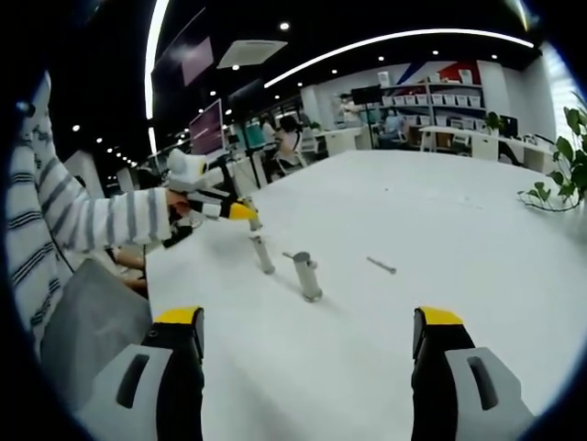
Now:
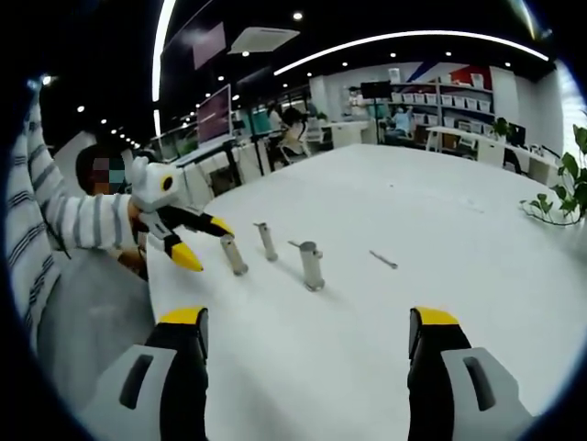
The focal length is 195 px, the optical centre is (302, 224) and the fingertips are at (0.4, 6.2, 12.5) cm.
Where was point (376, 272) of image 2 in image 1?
[374, 278]
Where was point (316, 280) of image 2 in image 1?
[314, 291]
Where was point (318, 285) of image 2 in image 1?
[316, 295]
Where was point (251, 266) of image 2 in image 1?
[248, 280]
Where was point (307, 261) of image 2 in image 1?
[302, 272]
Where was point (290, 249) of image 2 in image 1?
[285, 261]
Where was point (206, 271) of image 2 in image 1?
[204, 285]
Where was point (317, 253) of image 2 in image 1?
[311, 263]
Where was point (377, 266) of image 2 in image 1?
[375, 272]
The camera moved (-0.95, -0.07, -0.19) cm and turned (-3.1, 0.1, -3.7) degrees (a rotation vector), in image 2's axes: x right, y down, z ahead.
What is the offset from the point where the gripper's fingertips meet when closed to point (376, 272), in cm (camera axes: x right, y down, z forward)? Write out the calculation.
Match in image 1: (374, 278)
Lens distortion: small
Corrected for the turn = (374, 278) rotated by (3.1, -0.1, 3.7) degrees = (369, 271)
Disparity in x = 369 - 376 = -7 px, too small to triangulate
Depth ~ 24.1 cm
Right of the camera ~ 9.9 cm
Down from the camera ~ 6.3 cm
From the fingertips = (right, down, depth) - fingertips = (9.9, 6.3, 24.1) - (0.4, 6.2, 12.5) = (9.5, 0.1, 11.6) cm
Between the fingers? no
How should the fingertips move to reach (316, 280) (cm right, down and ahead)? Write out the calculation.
Match in image 1: (314, 291)
Lens distortion: small
Corrected for the turn = (314, 291) rotated by (3.1, -0.1, 3.7) degrees = (310, 280)
Disparity in x = 310 - 316 = -6 px, too small to triangulate
Depth ~ 22.8 cm
Right of the camera ~ 1.7 cm
Down from the camera ~ 6.8 cm
From the fingertips = (right, down, depth) - fingertips = (1.7, 6.8, 22.8) - (0.4, 6.2, 12.5) = (1.3, 0.6, 10.3) cm
Between the fingers? no
